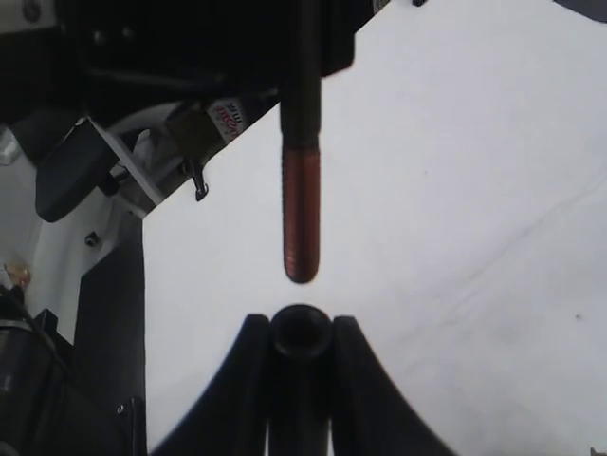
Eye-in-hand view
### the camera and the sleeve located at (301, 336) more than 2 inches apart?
Yep.

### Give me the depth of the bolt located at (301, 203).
97 millimeters.

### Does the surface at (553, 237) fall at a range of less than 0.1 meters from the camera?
Nope.

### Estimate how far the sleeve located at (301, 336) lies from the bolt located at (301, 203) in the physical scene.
Straight line: 29 millimeters.

